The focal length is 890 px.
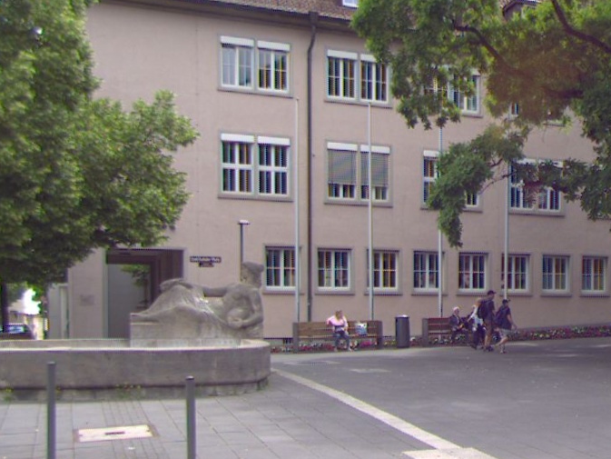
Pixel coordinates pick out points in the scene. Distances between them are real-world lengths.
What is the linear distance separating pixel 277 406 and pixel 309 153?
72.2ft

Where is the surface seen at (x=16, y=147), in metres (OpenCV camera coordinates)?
(-6.25, -1.65, 22.05)

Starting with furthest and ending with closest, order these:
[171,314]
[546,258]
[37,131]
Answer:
1. [546,258]
2. [37,131]
3. [171,314]

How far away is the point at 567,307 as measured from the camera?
119 ft

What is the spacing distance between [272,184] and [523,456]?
30019mm

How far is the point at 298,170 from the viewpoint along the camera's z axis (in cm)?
3381

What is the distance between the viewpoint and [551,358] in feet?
64.5

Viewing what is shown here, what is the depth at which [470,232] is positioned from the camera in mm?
35363

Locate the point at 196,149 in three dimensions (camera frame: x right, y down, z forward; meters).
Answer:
(-3.60, -2.57, 33.02)

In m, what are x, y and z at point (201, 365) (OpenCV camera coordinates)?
(-1.59, 2.07, 14.52)

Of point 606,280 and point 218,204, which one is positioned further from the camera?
point 606,280

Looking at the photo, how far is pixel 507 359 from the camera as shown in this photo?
1957 centimetres

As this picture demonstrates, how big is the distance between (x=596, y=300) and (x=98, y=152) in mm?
21578

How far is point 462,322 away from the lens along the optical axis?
29.5 metres

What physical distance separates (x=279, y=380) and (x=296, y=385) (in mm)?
682

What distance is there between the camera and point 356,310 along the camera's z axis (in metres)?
34.1

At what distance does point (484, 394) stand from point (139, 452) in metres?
6.17

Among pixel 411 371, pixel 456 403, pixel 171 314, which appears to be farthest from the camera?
pixel 171 314

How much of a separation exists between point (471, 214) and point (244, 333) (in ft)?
67.6

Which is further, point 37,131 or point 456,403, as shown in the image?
point 37,131

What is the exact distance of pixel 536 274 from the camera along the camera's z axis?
118 feet

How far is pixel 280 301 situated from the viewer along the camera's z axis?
33371mm

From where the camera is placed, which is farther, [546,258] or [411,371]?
[546,258]
